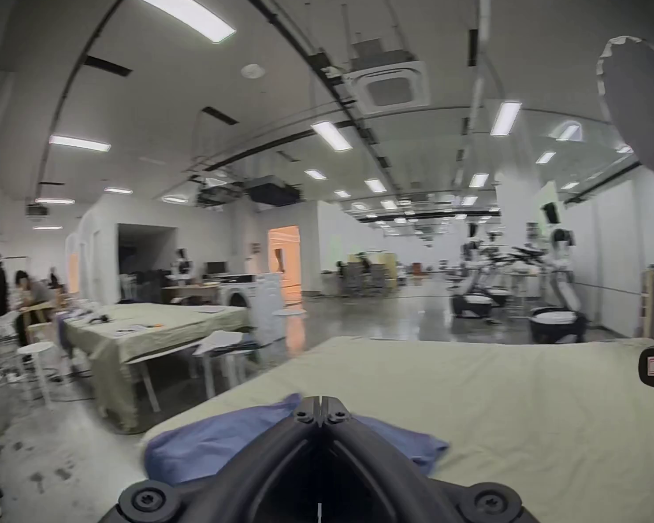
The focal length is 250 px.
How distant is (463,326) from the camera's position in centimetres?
328.0

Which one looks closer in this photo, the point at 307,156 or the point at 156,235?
the point at 156,235

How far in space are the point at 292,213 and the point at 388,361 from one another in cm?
781.8

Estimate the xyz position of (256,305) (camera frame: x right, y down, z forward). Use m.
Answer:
(-0.784, 0.478, 2.663)

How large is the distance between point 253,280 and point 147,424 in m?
1.882

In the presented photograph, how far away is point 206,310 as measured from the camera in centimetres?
185.2

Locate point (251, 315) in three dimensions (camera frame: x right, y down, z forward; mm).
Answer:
(-846, 598, 2678)

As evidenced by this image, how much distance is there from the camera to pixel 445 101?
5500 millimetres

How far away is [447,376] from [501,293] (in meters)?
4.743

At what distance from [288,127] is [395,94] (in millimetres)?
4458

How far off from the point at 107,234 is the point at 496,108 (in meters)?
10.424

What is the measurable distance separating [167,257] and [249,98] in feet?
16.289

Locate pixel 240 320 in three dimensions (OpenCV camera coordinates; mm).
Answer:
(-693, 464, 1890)

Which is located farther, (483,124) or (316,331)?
(483,124)

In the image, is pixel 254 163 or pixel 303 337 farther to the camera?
pixel 254 163

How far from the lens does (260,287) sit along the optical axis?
2.721 meters

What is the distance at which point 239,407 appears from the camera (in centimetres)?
59.3

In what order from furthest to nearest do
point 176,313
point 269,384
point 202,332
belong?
point 176,313
point 202,332
point 269,384

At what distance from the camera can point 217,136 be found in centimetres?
684.9

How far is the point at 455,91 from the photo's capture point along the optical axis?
5022 millimetres

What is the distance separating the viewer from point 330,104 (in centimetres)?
576.4

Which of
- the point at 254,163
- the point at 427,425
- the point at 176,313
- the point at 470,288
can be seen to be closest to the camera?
the point at 427,425

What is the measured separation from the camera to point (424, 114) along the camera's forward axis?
6254 mm
